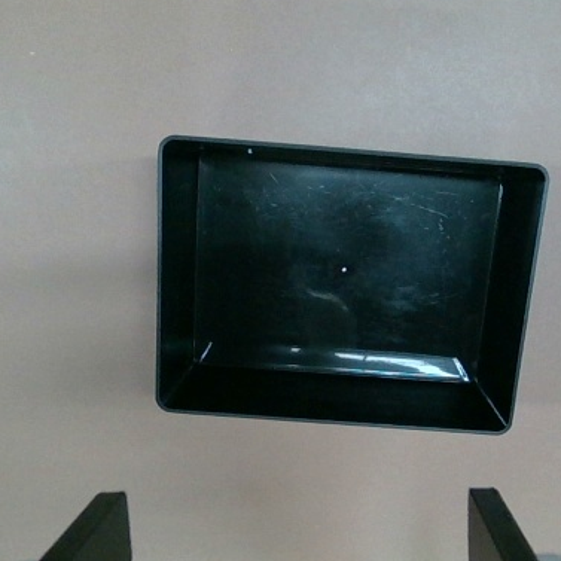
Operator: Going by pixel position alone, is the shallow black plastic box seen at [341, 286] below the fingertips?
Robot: No
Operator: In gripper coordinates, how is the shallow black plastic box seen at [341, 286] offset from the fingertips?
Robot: Right by 1.9 cm / up by 1.3 cm / forward by 43.1 cm
